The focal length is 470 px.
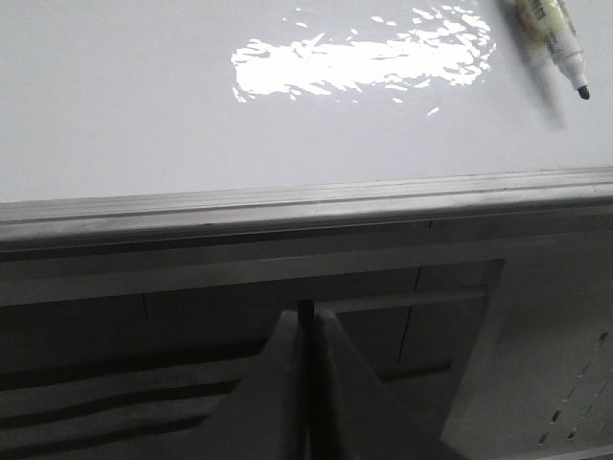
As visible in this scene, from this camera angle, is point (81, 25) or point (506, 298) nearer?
point (81, 25)

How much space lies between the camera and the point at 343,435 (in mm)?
66

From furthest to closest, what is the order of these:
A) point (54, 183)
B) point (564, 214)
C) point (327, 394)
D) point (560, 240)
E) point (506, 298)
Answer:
1. point (506, 298)
2. point (560, 240)
3. point (564, 214)
4. point (54, 183)
5. point (327, 394)

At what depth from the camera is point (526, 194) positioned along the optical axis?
0.870 feet

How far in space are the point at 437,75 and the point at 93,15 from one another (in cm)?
19.2

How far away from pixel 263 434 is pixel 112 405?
0.354m

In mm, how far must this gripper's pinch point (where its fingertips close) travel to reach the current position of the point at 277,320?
240

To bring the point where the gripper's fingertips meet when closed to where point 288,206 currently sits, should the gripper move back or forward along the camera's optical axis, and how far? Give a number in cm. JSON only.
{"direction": "forward", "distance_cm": 12.5}

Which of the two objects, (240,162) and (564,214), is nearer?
(240,162)

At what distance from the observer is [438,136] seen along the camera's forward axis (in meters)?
0.270

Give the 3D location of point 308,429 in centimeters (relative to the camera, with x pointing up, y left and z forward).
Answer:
(-4.8, 0.0, 10.4)

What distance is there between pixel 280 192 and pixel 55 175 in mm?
111

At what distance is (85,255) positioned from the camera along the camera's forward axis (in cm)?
23.1

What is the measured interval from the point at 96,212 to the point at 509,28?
257 millimetres

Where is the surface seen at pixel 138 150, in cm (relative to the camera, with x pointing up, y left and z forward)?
(3.1, 8.7, 24.3)

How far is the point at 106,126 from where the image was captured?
0.243m

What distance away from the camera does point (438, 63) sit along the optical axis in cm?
27.9

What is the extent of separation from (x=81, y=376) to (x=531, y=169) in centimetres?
33.1

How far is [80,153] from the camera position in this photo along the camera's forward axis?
0.782 feet

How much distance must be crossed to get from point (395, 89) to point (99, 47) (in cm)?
16.2

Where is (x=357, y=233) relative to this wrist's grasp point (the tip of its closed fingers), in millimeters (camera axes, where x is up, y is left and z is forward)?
(21, -28, 144)

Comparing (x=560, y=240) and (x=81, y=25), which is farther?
(x=560, y=240)

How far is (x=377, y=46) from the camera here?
0.275 metres

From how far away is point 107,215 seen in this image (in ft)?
0.739

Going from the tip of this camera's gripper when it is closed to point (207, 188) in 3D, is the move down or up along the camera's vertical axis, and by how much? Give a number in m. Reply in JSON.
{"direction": "up", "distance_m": 0.045}

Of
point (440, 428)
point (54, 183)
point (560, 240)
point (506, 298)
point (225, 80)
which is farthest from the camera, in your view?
point (440, 428)

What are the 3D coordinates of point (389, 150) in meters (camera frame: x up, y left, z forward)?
(0.033, -0.046, 0.264)
